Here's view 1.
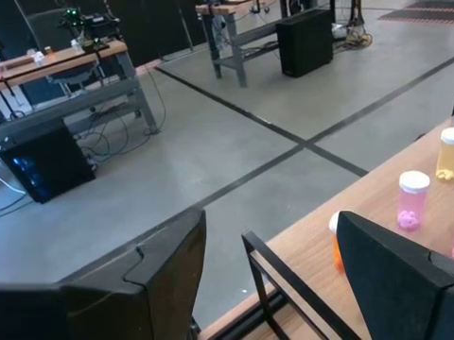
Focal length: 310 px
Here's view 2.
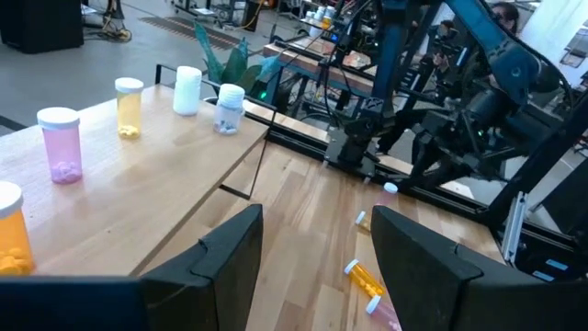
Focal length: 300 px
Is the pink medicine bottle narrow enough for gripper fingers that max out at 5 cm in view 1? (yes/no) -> Yes.
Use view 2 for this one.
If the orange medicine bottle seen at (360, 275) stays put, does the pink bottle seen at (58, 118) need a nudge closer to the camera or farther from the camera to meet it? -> Farther.
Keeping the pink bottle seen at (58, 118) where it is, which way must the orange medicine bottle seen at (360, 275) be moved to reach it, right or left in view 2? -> Left.
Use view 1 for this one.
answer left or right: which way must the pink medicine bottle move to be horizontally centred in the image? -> Left.
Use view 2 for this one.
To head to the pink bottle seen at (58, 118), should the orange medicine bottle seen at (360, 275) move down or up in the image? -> Up.
